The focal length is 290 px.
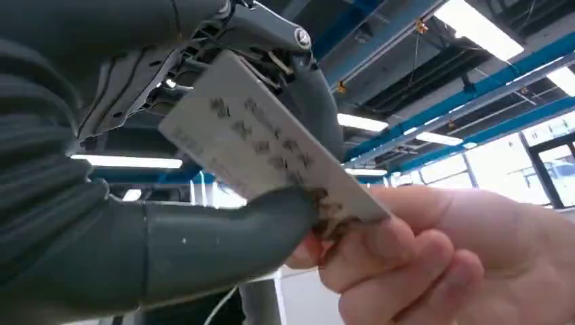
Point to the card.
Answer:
[264, 145]

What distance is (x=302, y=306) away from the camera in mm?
394
